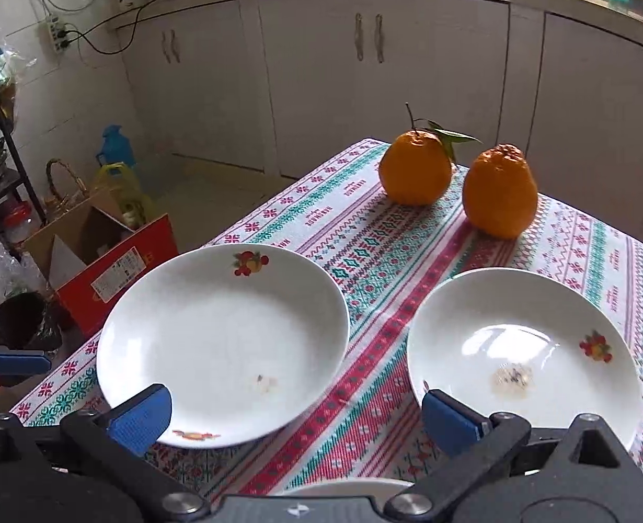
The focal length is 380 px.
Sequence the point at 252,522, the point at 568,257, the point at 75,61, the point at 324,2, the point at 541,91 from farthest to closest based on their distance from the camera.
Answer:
the point at 75,61
the point at 324,2
the point at 541,91
the point at 568,257
the point at 252,522

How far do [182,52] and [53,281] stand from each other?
0.99m

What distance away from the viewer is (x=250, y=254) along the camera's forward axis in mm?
326

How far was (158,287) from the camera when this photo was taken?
304 mm

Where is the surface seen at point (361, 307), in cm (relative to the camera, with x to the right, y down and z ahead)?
(3.2, 3.6, 30.9)

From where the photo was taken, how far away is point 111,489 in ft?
0.17

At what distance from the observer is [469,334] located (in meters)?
0.28

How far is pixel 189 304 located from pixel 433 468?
22.6 cm

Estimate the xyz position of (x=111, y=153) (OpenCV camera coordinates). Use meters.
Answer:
(-0.880, -0.480, 1.442)

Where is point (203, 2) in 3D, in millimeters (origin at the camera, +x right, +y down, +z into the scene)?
(-392, -924, 1103)

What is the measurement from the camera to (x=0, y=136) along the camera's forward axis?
108.9 cm

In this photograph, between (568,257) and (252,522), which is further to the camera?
(568,257)

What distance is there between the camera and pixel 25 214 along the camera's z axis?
3.621 feet

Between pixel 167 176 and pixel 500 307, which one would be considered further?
pixel 167 176

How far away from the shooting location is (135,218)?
120.3cm

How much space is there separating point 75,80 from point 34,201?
2.067 feet

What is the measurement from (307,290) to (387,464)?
14.2cm

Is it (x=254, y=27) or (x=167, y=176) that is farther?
(x=167, y=176)

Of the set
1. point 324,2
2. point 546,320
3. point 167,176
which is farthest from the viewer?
point 167,176

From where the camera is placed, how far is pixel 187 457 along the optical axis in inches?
8.50

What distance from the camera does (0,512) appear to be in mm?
36

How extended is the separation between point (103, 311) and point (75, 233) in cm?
31.5

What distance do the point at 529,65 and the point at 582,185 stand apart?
1.112ft
